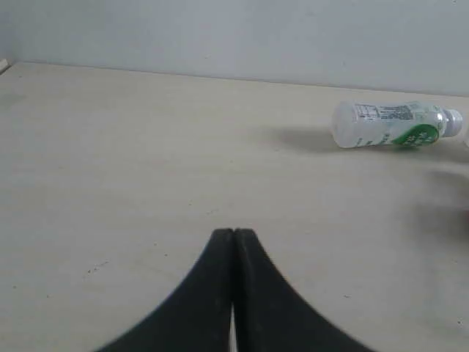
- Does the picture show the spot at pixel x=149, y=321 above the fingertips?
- No.
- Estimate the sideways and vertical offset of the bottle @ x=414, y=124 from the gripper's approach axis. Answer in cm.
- To center the bottle @ x=414, y=124 on the tool axis, the gripper moves 23.7 cm to the right and 5.3 cm down.
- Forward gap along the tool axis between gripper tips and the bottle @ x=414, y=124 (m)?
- Moving straight along its axis, the tool tip reaches the level of the bottle @ x=414, y=124 after 0.365 m.
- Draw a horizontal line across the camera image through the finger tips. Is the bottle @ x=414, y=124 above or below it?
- In the camera image, the bottle @ x=414, y=124 is above the finger tips.
